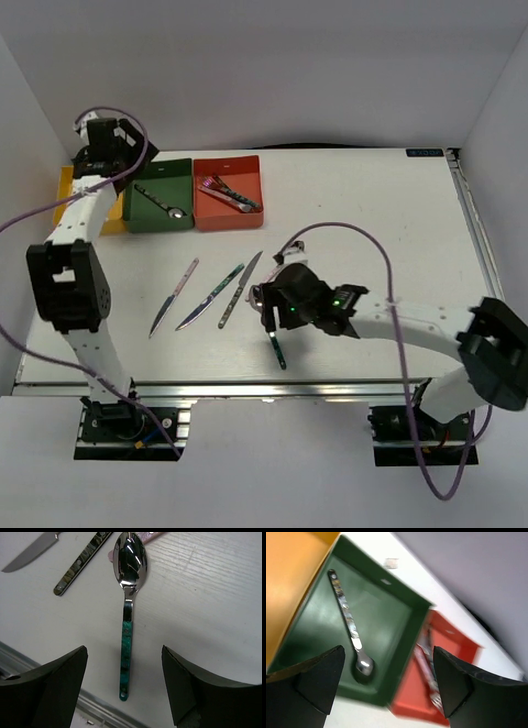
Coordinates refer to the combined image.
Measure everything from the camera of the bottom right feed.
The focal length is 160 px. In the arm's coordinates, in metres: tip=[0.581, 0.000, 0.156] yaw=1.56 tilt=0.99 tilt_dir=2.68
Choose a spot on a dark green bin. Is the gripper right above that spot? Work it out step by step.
Dark green bin: pixel (389, 610)
Where the gripper would land: (343, 639)
Error right in the image ≈ 0.086 m
Error up in the image ≈ 0.053 m
Image right, in the arm's axes = (cos(yaw), sin(yaw)) = (cos(1.56), sin(1.56)) = (0.011, 1.000)
Image up, in the arm's axes = (-sin(yaw), cos(yaw)) = (-1.000, 0.011)
Move = error right · image right + error up · image up = 0.086 · (0.011, 1.000) + 0.053 · (-1.000, 0.011) = (-0.052, 0.087) m
Goal = tip + move = (0.581, 0.000) + (-0.052, 0.087) = (0.529, 0.087) m
Length of the move = √((-0.052)² + 0.087²) = 0.101 m
Lined up (within 0.02 m)? 0.101 ≥ 0.02, so no
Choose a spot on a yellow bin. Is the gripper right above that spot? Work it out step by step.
Yellow bin: pixel (290, 581)
Where the gripper would land: (343, 639)
Error right in the image ≈ -0.075 m
Error up in the image ≈ 0.086 m
Image right, in the arm's axes = (cos(yaw), sin(yaw)) = (cos(1.56), sin(1.56)) = (0.011, 1.000)
Image up, in the arm's axes = (-sin(yaw), cos(yaw)) = (-1.000, 0.011)
Move = error right · image right + error up · image up = -0.075 · (0.011, 1.000) + 0.086 · (-1.000, 0.011) = (-0.087, -0.074) m
Goal = tip + move = (0.581, 0.000) + (-0.087, -0.074) = (0.494, -0.074) m
Length of the move = √((-0.087)² + (-0.074)²) = 0.114 m
Lined up (within 0.02 m)? 0.114 ≥ 0.02, so no
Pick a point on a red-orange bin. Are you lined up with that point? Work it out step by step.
Red-orange bin: pixel (458, 646)
Where the gripper would land: (343, 639)
Error right in the image ≈ 0.300 m
Error up in the image ≈ -0.033 m
Image right, in the arm's axes = (cos(yaw), sin(yaw)) = (cos(1.56), sin(1.56)) = (0.011, 1.000)
Image up, in the arm's axes = (-sin(yaw), cos(yaw)) = (-1.000, 0.011)
Move = error right · image right + error up · image up = 0.300 · (0.011, 1.000) + (-0.033) · (-1.000, 0.011) = (0.036, 0.300) m
Goal = tip + move = (0.581, 0.000) + (0.036, 0.300) = (0.617, 0.300) m
Length of the move = √(0.036² + 0.300²) = 0.302 m
Lined up (within 0.02 m)? 0.302 ≥ 0.02, so no
